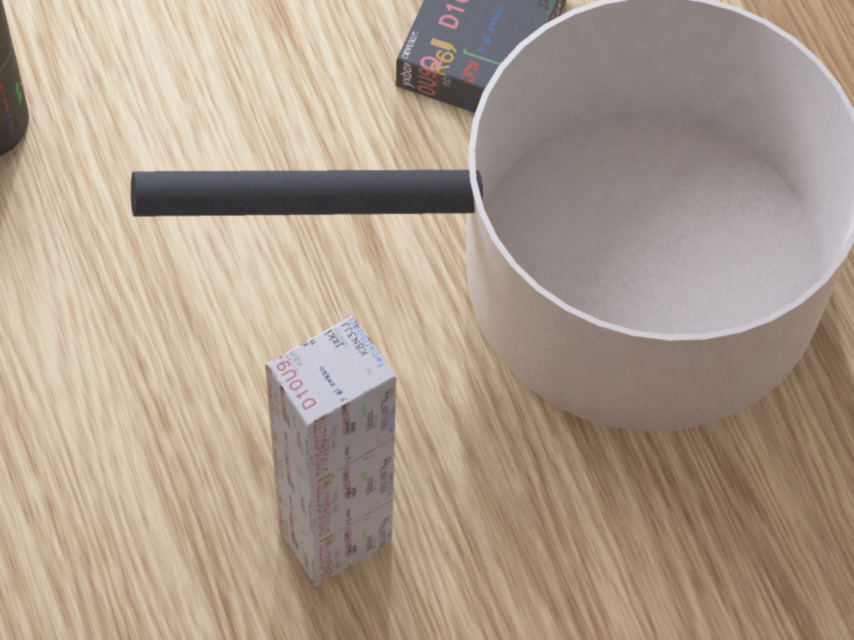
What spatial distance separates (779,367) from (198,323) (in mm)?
306

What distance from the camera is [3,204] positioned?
4.344ft

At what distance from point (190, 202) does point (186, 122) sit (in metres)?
0.187

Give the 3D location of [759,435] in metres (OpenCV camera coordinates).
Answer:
(0.174, 0.060, 1.273)

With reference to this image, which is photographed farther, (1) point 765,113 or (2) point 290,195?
(1) point 765,113

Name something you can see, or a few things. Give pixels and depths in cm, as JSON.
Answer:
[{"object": "pot", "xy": [622, 207], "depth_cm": 132.7}]

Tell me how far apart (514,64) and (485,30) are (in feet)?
0.350

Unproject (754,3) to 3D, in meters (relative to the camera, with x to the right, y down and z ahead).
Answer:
(0.326, -0.315, 2.422)

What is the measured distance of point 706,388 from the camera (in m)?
1.228

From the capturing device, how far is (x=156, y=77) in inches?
53.63

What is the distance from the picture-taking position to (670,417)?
4.121 feet

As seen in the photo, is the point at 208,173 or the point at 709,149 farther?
the point at 709,149

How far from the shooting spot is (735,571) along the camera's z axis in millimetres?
1239

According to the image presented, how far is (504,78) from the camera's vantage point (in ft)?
4.080

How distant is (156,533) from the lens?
4.071 ft

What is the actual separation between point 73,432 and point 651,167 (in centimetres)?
34.7

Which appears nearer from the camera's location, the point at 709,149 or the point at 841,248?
the point at 841,248

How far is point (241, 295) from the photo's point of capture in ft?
4.274
